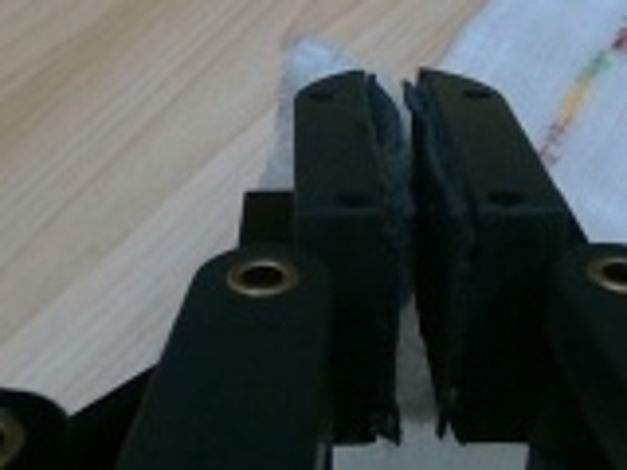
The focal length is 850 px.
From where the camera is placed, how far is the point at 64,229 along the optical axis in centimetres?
17.9

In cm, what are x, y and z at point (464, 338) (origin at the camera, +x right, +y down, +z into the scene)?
(1.5, 1.0, 8.5)

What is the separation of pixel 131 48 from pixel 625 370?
15.7 cm

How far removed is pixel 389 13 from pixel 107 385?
10.3 centimetres

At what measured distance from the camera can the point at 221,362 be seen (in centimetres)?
6.7

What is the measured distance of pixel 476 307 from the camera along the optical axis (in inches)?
3.27

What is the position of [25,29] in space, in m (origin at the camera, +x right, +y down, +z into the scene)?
(-0.069, -0.050, 0.202)

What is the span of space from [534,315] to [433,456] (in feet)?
0.25

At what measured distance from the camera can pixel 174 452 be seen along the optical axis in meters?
0.06

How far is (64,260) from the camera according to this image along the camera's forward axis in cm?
17.5

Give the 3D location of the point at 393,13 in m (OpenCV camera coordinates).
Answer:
(0.019, -0.052, 0.195)

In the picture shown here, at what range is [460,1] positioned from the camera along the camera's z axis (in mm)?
195

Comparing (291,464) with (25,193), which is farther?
(25,193)

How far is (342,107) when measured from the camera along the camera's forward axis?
0.334ft

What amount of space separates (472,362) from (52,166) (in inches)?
4.97

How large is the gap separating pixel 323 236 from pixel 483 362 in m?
0.02

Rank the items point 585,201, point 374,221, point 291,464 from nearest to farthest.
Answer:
1. point 291,464
2. point 374,221
3. point 585,201

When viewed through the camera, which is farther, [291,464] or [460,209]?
[460,209]

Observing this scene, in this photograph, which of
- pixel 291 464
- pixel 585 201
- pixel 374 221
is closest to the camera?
pixel 291 464

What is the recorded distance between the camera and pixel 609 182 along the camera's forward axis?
172 mm

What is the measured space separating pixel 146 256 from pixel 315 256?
0.10m

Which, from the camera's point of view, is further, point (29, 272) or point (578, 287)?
point (29, 272)

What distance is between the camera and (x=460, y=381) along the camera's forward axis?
0.09m
